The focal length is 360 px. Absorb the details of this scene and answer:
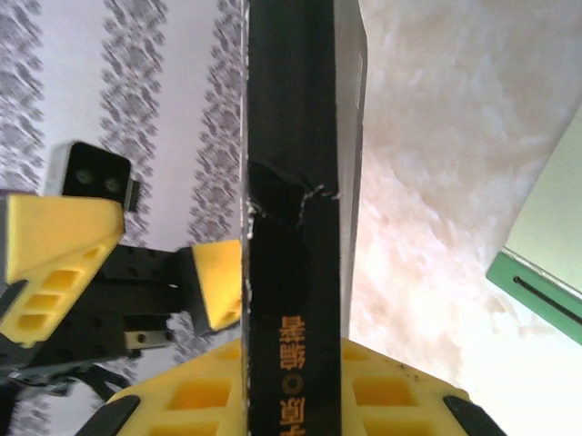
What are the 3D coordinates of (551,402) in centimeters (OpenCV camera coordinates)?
(15.1, 10.5, 20.5)

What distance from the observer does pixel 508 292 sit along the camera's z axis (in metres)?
0.22

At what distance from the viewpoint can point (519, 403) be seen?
22.0 centimetres

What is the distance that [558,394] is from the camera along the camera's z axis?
0.663ft

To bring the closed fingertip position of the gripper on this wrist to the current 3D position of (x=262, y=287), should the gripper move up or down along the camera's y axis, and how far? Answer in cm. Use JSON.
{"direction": "up", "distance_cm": 2.5}

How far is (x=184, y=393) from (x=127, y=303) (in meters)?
0.16

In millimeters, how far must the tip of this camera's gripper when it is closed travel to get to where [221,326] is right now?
139

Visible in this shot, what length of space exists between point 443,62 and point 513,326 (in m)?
0.20

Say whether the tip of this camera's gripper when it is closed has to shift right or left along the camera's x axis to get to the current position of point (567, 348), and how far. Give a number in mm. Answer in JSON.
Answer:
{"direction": "right", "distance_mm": 155}

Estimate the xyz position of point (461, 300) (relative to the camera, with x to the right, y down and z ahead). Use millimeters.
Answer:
(124, 57, 258)

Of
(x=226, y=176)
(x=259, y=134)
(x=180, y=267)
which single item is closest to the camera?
(x=259, y=134)

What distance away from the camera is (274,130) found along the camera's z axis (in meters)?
0.06

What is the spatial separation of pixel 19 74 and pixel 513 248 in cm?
52.6

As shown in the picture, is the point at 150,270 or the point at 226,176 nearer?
the point at 150,270

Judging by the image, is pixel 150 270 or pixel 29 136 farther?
pixel 29 136

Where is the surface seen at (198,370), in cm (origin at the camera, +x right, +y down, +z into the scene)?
(-1.9, 3.0, 7.3)

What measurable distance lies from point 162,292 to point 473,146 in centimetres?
23.7

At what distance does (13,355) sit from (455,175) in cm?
27.8

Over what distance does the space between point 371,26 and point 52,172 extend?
31.1cm

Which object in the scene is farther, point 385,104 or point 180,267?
point 385,104

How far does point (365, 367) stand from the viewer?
7.3 cm

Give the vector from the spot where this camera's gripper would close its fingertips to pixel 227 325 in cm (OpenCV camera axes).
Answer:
(-4.1, 3.0, 13.3)

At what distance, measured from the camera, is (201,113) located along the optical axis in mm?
513

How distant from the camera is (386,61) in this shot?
0.33 metres

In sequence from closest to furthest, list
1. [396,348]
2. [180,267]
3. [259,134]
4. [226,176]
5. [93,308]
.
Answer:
[259,134] < [93,308] < [180,267] < [396,348] < [226,176]

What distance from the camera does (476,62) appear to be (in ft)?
0.83

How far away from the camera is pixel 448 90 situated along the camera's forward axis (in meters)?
0.27
